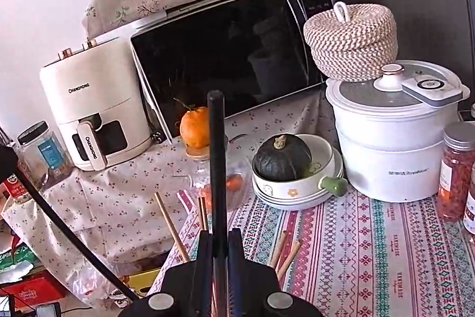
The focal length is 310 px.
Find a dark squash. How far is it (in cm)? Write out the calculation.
Location: (283, 157)
Endpoints: (253, 157), (311, 157)
Size in the image = 311 - 253 = 58 px
Physical size ≈ 10.1 cm
Distance from the camera = focal length × physical size / size in the image = 310 × 10.1 / 58 = 54.0 cm
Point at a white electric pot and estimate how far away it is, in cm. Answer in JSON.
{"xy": [393, 118], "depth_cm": 37.1}
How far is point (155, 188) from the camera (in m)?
0.762
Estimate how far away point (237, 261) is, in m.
0.097
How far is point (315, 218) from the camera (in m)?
0.512
